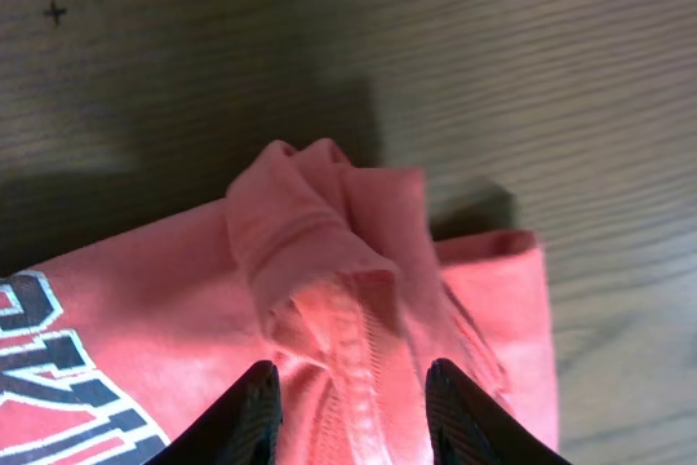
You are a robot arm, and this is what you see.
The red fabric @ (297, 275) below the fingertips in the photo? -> No.
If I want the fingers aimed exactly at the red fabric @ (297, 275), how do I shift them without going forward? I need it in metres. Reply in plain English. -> Slide 0.014 m left and 0.014 m up.
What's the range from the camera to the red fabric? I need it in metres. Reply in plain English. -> Somewhere near 0.110 m.
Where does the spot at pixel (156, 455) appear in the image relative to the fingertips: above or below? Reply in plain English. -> In the image, the spot at pixel (156, 455) is below the fingertips.
